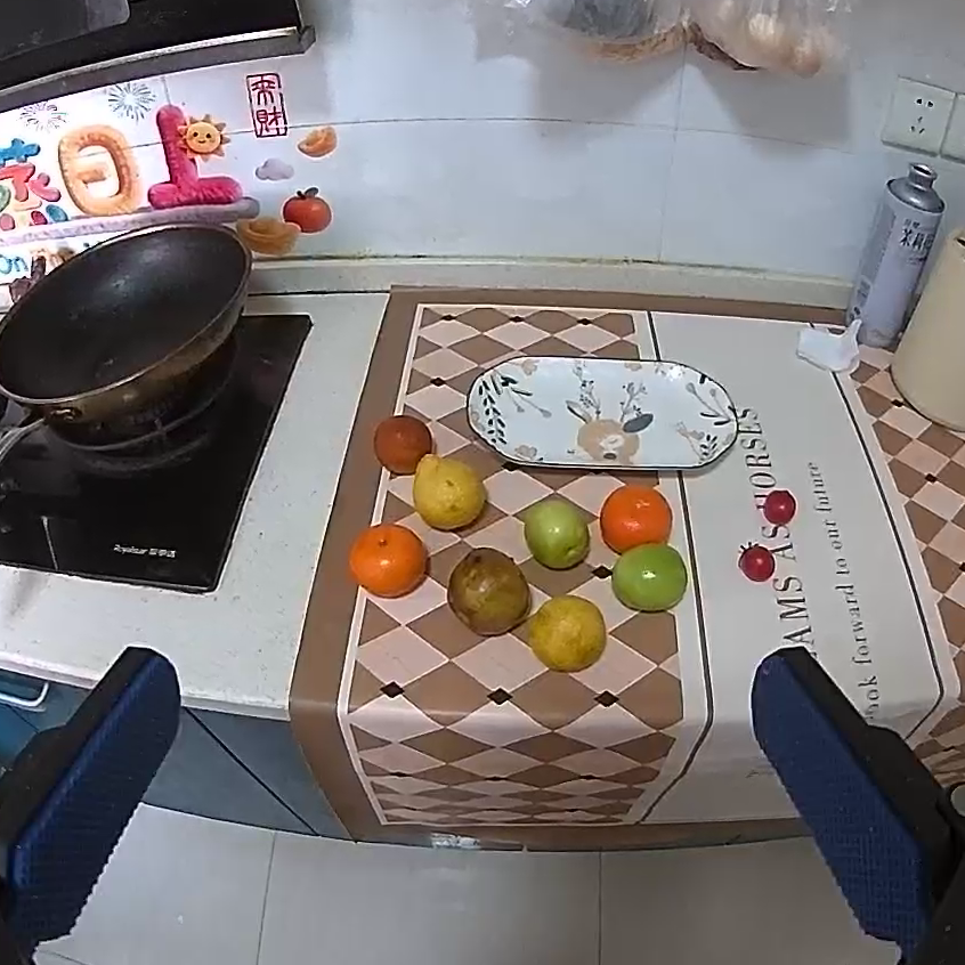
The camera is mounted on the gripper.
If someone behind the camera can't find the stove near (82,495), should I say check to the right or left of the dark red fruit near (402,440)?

left

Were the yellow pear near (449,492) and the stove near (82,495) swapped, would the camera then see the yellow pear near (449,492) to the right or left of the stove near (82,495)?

left

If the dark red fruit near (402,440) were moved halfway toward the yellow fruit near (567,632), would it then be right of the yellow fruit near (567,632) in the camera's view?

no

